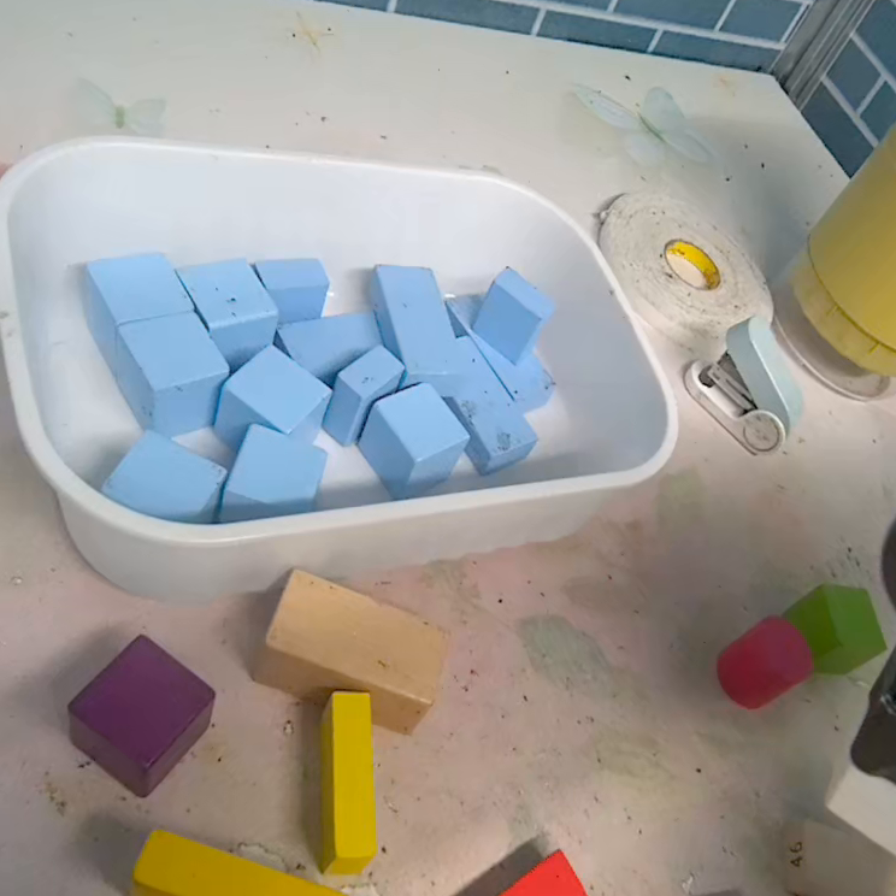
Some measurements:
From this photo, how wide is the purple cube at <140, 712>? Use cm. 3.3 centimetres
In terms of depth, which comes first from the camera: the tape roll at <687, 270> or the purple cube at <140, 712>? The purple cube
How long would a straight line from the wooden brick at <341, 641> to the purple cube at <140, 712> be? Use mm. 63 millimetres
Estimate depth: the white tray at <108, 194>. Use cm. 29.9 centimetres
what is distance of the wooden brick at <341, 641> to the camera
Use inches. 10.7 inches
